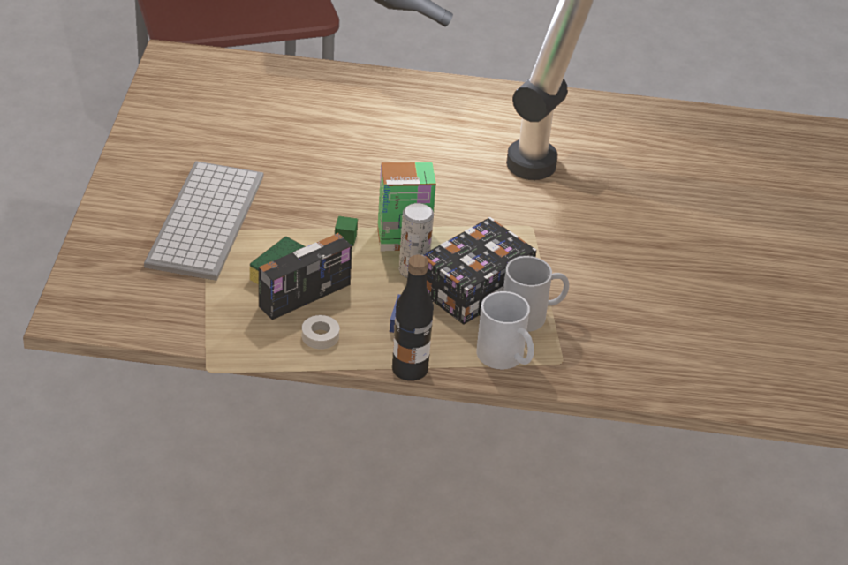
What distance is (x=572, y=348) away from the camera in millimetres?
2909

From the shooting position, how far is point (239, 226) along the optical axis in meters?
3.079

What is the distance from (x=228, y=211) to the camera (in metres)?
3.097

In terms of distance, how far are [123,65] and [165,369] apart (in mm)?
1178

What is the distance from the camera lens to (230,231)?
10.023 feet

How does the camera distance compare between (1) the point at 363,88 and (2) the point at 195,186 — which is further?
(1) the point at 363,88

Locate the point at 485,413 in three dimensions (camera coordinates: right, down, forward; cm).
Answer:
(13.2, 28.2, 374.2)

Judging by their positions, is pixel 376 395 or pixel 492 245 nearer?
pixel 492 245

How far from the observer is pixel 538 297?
288.5 cm

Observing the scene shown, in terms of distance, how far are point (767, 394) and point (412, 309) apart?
24.09 inches

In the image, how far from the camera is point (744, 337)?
2.954 metres

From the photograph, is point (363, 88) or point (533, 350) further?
point (363, 88)

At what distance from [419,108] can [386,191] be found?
46.7 cm

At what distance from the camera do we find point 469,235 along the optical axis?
299.0 cm

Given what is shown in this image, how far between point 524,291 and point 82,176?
5.739 feet

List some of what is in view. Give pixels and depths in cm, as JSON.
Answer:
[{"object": "mug", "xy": [503, 331], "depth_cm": 280.2}]

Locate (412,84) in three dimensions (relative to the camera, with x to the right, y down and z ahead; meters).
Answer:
(-0.022, -0.395, 3.463)

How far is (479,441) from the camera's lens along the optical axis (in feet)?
12.065
